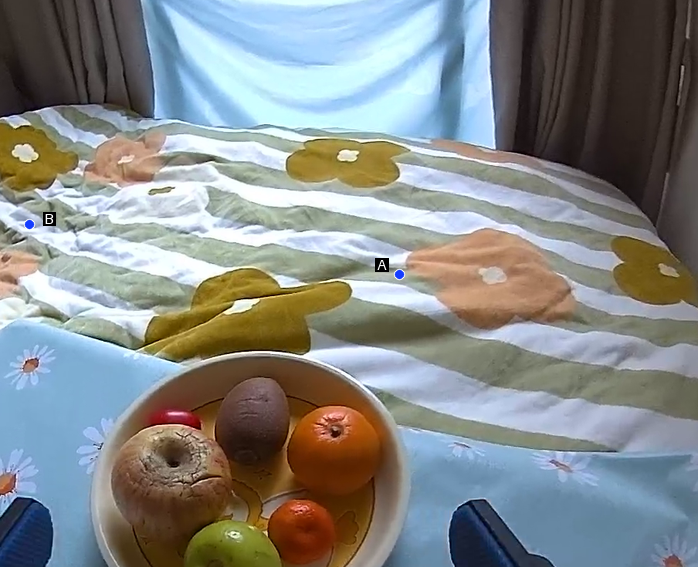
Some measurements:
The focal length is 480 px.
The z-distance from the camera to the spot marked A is 0.77 meters.
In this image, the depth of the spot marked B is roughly 0.91 meters.
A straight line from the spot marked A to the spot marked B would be 0.83 meters long.
